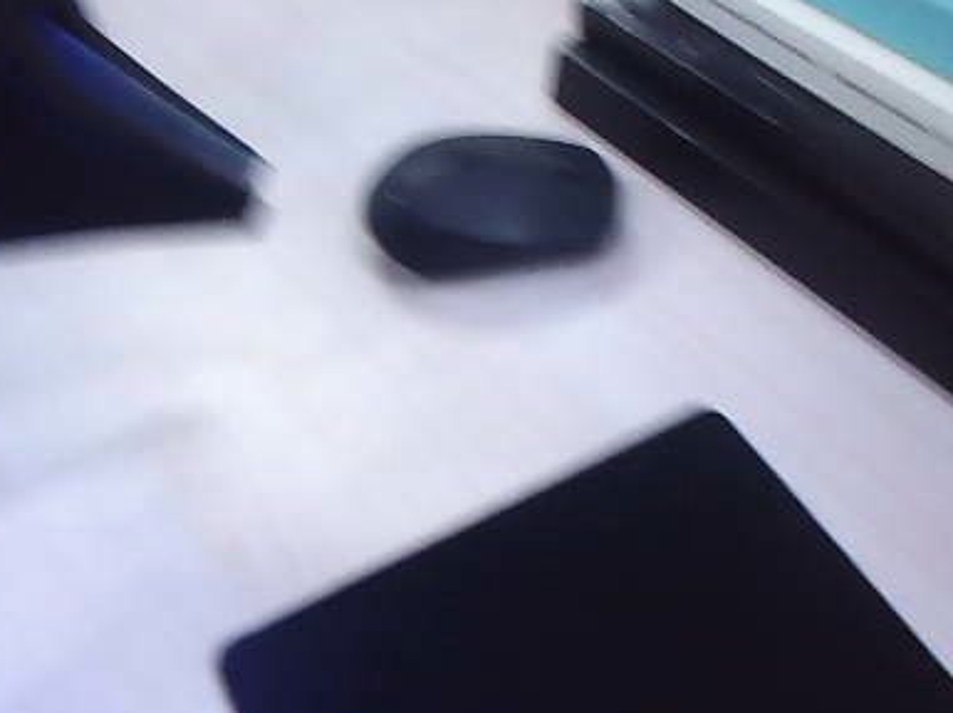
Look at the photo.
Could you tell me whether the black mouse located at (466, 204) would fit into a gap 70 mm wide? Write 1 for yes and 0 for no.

1

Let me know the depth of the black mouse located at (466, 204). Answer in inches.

16.1 in

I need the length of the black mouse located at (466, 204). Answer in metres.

0.092 m

